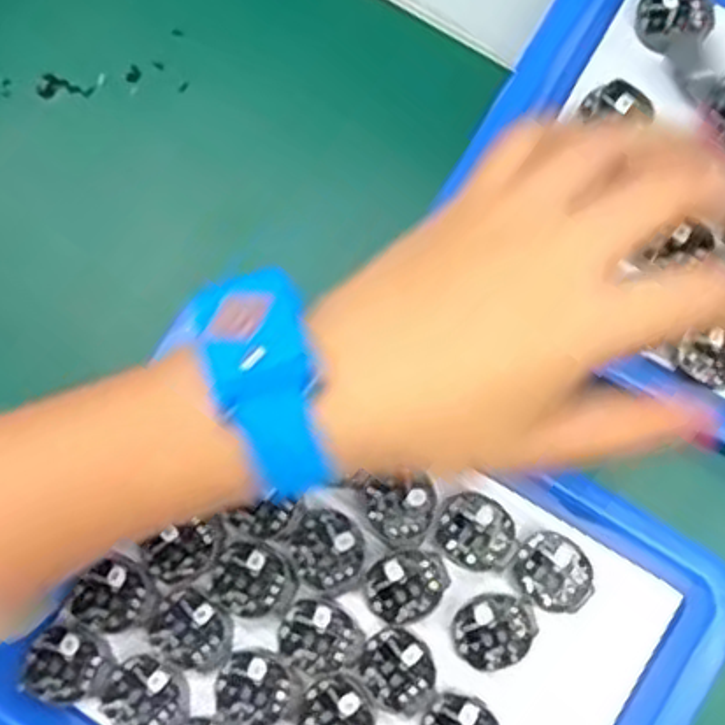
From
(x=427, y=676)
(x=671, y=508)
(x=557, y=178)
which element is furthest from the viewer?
(x=671, y=508)

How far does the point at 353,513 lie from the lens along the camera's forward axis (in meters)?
0.368

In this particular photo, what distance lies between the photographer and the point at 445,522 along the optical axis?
364mm

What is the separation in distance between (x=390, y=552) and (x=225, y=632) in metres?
0.063

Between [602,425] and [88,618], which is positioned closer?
[602,425]

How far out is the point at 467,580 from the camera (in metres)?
0.360

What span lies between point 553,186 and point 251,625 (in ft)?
0.607

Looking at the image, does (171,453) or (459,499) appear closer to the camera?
(171,453)

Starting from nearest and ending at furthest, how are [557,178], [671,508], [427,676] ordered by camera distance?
[557,178] < [427,676] < [671,508]

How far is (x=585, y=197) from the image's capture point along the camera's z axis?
28.0cm

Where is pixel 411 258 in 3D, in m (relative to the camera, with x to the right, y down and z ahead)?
(0.014, -0.029, 0.291)

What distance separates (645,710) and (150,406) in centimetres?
19.3

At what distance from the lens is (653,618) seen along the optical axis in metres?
0.354

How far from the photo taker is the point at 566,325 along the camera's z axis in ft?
0.867

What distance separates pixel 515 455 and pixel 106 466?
0.111 m

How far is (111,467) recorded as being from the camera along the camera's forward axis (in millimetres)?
288

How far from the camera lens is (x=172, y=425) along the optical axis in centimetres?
29.1

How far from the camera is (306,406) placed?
27.0 centimetres

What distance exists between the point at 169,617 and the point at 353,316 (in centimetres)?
14.4

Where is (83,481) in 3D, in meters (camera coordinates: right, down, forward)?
(-0.074, 0.032, 0.286)

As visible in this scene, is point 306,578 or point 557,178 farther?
point 306,578

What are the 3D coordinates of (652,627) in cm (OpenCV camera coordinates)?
(10.1, 9.2, 35.4)

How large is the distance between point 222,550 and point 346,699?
0.067m
